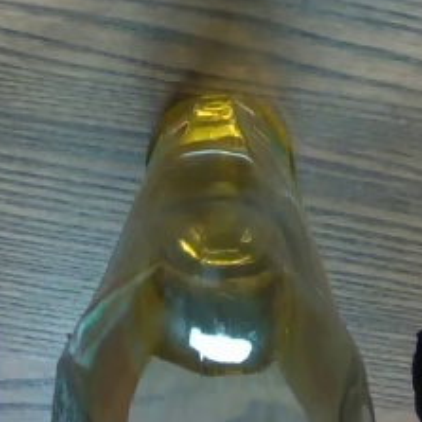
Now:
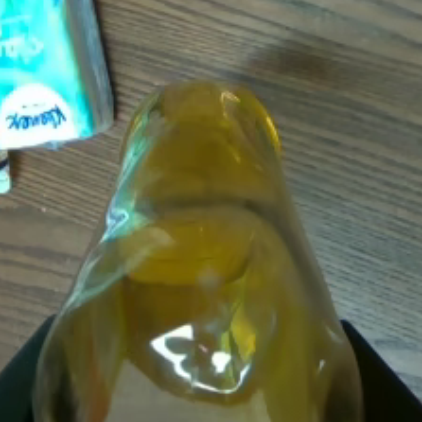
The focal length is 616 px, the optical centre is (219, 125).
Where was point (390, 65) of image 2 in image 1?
[276, 94]
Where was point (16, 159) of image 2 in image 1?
out of view
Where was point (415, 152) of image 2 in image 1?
[316, 190]
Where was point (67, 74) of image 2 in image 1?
out of view
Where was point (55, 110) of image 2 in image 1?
out of view
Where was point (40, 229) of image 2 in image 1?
out of view
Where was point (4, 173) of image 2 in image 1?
out of view
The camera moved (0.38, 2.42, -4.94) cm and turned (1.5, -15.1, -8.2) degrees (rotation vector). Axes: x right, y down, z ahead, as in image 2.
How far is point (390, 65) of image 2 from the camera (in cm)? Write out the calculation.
Same point in image 1: (276, 94)
Lens distortion: small
With the camera's turn undone = (276, 94) rotated by (-1.5, 15.1, 8.2) degrees = (450, 130)
Shift in y = 130 - 65 = 65 px
Pixels from centre = 130 - 125 = 5 px
Depth = (focal length · move down - pixels from centre · move ahead) / shift = (616 · 2.42 - 5 · (-4.94)) / 65 = (1490.72 - (-24.7)) / 65 = 1515.42 / 65 = 23.3 cm
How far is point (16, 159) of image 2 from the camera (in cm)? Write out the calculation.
Same point in image 1: out of view, so can't triangulate
Depth ≈ 29.2 cm
